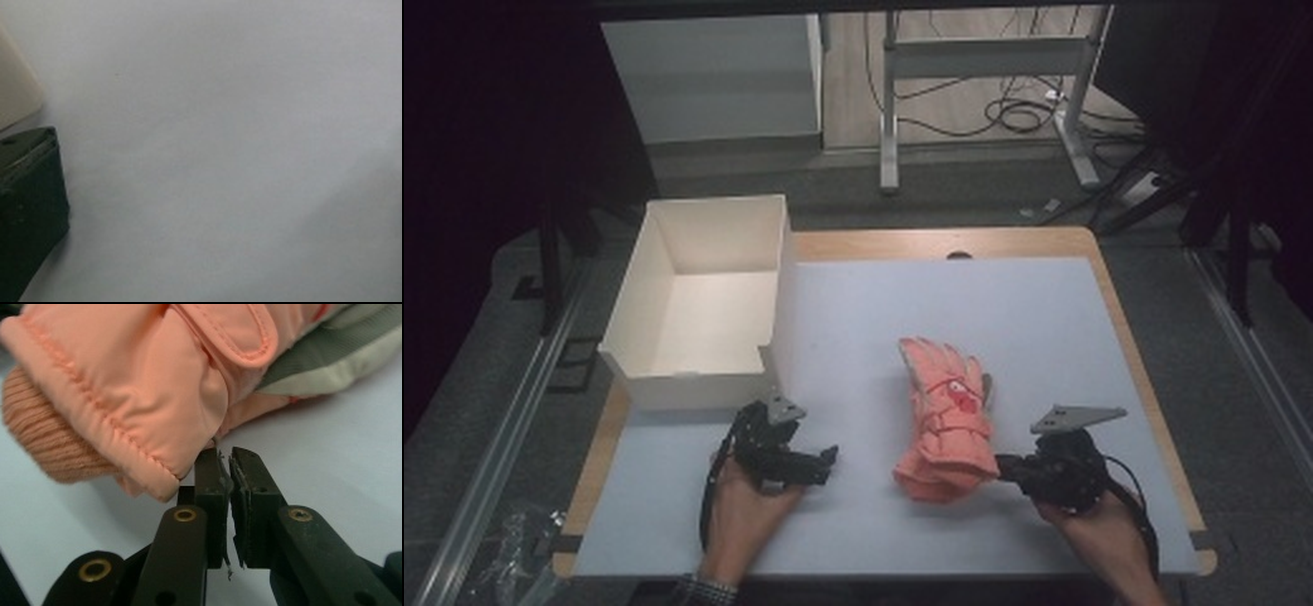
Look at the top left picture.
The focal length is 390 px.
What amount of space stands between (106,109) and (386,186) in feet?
0.255

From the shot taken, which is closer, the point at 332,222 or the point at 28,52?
the point at 332,222

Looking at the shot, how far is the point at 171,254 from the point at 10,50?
6.0cm

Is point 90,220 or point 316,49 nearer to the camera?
point 90,220

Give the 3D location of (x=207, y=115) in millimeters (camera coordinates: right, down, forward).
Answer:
(2, -10, 108)

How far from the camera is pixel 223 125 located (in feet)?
0.350

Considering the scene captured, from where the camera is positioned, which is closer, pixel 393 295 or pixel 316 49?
pixel 393 295

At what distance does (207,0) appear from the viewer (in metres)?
0.125

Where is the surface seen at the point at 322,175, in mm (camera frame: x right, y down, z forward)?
(32, 6, 100)

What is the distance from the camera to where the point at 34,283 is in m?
0.090

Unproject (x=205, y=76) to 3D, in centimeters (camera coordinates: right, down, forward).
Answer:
(0.1, -2.2, 11.3)

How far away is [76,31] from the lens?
0.120 meters

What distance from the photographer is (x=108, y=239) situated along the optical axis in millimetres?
94

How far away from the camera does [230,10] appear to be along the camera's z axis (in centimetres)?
12.4

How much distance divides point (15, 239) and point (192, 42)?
2.94 inches

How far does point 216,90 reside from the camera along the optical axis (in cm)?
11.1

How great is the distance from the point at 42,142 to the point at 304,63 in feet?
0.248

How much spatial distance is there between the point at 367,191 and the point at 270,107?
1.35 inches

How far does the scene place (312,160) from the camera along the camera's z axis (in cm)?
10.2

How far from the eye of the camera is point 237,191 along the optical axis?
0.324 ft
